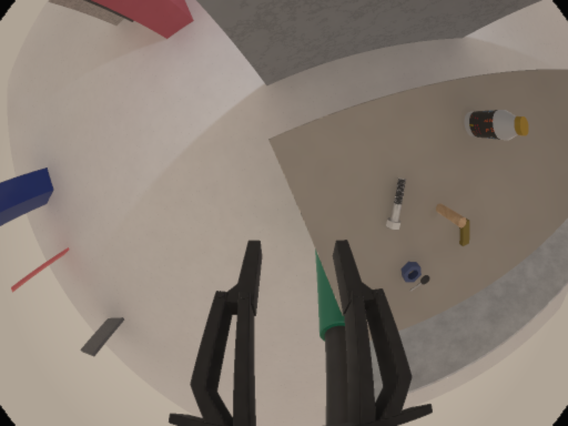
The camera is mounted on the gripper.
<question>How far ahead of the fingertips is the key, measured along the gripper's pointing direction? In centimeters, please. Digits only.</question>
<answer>10.5</answer>
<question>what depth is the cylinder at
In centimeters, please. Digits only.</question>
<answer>28.7</answer>
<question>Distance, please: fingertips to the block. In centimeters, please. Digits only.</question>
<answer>40.7</answer>
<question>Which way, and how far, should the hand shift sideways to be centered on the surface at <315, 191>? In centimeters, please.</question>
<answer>right: 4.0</answer>
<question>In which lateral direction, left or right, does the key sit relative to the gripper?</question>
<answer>right</answer>
